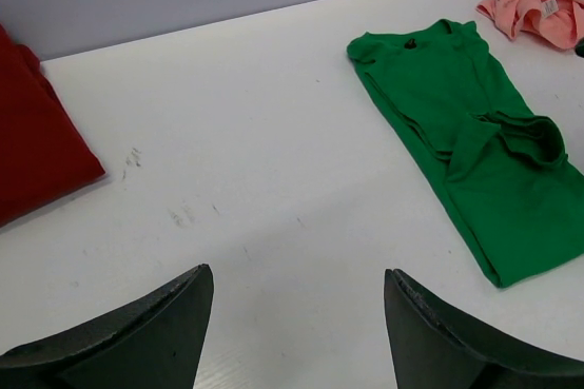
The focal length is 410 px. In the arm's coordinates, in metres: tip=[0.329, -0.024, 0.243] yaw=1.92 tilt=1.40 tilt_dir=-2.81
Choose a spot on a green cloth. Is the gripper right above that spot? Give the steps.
Green cloth: at (526, 213)
Where the gripper would land: (269, 383)
Gap right in the image ≈ 0.277 m
Gap up in the image ≈ 0.191 m
Image right, in the arm's axes = (cos(yaw), sin(yaw)) = (cos(1.92), sin(1.92)) = (-0.342, 0.940)
Image up, in the arm's axes = (-sin(yaw), cos(yaw)) = (-0.940, -0.342)
Move = gap right * image right + gap up * image up = 0.277 * (-0.342, 0.940) + 0.191 * (-0.940, -0.342) = (-0.274, 0.195) m
Goal = tip + move = (0.329, -0.024) + (-0.274, 0.195) = (0.055, 0.171) m
Length of the move = sqrt((-0.274)^2 + 0.195^2) = 0.336 m
Lined up (within 0.02 m)? 0.336 >= 0.02, so no
